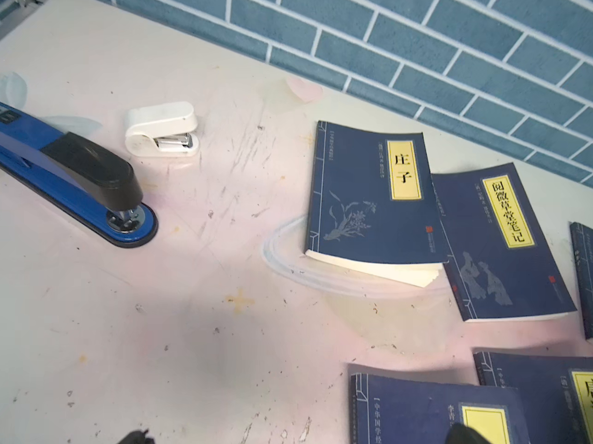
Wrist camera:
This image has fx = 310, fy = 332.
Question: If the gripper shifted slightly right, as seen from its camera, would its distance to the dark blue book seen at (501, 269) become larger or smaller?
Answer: smaller

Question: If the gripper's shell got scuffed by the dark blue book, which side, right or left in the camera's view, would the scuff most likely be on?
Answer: right

